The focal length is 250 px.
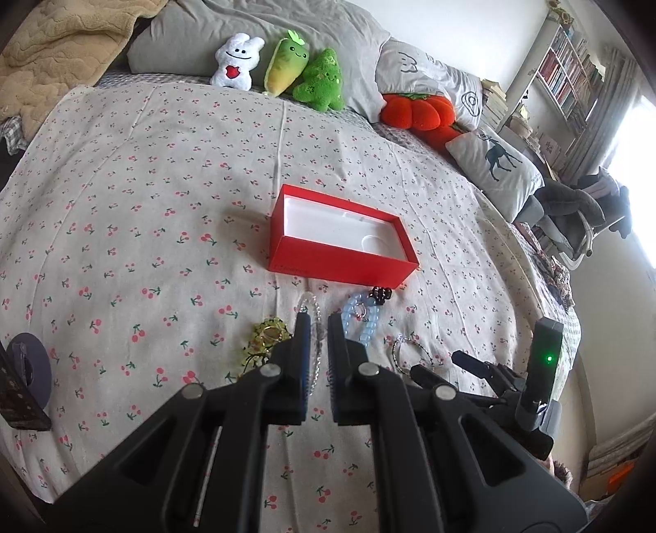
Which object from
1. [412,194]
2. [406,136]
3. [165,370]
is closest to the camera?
[165,370]

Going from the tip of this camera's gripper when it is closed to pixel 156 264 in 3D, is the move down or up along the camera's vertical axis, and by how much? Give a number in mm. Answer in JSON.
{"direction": "up", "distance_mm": 28}

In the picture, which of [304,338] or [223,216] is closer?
[304,338]

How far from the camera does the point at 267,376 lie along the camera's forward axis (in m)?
0.072

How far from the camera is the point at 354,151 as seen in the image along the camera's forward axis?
0.512m

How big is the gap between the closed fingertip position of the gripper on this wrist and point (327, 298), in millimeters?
156

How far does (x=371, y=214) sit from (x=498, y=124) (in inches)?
53.60

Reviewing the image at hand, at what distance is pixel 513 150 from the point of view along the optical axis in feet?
2.438

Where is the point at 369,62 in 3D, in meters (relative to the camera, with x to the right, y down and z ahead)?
(0.188, -0.703, 0.696)

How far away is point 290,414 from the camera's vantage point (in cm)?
6.3

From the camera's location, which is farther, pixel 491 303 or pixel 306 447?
pixel 491 303

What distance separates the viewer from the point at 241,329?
22.1 centimetres

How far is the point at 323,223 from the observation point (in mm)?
315

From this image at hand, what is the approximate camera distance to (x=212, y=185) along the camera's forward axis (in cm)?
31.9

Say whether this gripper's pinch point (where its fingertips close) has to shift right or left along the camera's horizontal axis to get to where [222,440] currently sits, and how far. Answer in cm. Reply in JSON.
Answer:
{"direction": "left", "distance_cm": 2.2}

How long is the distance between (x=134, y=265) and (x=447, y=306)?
42.2 centimetres

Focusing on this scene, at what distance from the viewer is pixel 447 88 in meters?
0.868

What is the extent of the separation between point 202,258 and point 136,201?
127mm

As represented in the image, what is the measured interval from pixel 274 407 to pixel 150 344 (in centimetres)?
17.4

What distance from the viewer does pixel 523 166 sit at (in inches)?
27.37

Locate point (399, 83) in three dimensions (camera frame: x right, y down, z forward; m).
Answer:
(0.334, -0.706, 0.805)

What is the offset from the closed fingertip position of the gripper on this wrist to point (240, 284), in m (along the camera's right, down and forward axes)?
(-0.077, -0.008, 0.116)

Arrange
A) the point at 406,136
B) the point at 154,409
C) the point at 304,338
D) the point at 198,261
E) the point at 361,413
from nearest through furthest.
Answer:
the point at 361,413, the point at 304,338, the point at 154,409, the point at 198,261, the point at 406,136

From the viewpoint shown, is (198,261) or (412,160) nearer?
(198,261)

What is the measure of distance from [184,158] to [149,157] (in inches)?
2.40

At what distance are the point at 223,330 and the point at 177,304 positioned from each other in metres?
0.050

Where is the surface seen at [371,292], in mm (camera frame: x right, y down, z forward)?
(69, 44, 312)
